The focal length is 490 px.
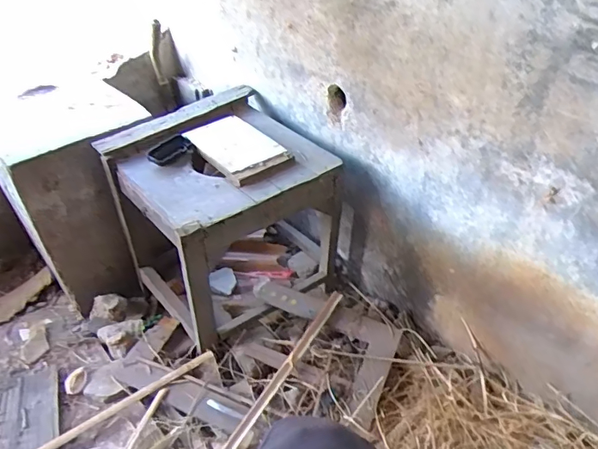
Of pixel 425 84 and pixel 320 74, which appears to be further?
pixel 320 74

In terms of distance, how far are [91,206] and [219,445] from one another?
0.63 metres

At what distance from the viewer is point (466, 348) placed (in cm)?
114.2

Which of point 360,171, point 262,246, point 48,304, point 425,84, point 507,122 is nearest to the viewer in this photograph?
point 507,122

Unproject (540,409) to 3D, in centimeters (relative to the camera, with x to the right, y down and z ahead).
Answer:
(49.7, 38.0, 101.1)

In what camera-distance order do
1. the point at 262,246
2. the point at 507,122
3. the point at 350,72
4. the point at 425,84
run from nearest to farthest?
the point at 507,122, the point at 425,84, the point at 350,72, the point at 262,246

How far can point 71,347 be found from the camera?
4.029 feet

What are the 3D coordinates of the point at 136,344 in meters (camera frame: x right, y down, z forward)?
(-0.395, 0.291, 1.191)

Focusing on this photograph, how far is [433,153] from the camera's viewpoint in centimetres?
98.3

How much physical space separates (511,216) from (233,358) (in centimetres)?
70.7

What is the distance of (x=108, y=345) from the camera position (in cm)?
121.8

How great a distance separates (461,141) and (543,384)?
54.7 centimetres

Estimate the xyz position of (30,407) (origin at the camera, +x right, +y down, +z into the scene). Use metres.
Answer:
(-0.601, 0.408, 1.097)

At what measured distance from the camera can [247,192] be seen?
103.9cm

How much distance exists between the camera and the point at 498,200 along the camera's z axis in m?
0.92

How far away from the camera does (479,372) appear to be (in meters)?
1.10

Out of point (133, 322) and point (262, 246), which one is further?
point (262, 246)

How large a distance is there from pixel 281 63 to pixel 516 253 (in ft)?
2.34

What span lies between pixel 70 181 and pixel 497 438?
3.575 ft

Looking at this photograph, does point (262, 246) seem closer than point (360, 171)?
No

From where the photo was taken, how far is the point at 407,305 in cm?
128.9

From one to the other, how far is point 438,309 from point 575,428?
1.158 ft

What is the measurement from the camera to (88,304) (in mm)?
1374
